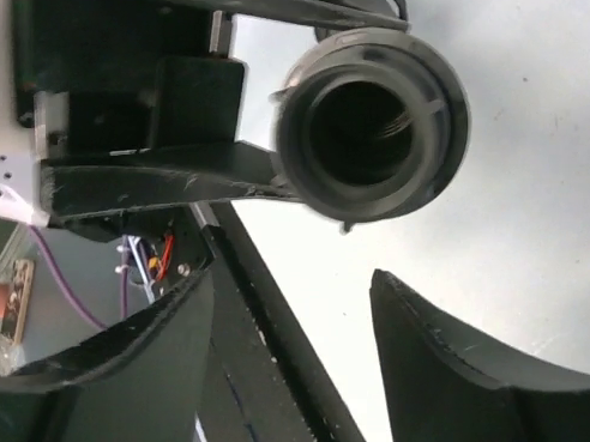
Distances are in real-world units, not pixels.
Between pixel (182, 231) and pixel (152, 84), what's the distance? Roughly is fine.
36 cm

If I'm looking through this camera, how far away is pixel (338, 119)? Roughly is fine.
17 cm

I need to know which of pixel (461, 180) and pixel (317, 5) is farther from the camera.
Pixel (461, 180)

I'd like the distance from the camera to pixel (152, 84). Roughly is fine.
19 cm

At what distance from the camera does pixel (548, 302) appear? Roughly is fine.
29 cm

depth from camera for pixel (182, 231)
Roughly is fine.
54 cm

How far away does pixel (374, 102) sit from the point where this was shot? Roughly is fine.
17 cm

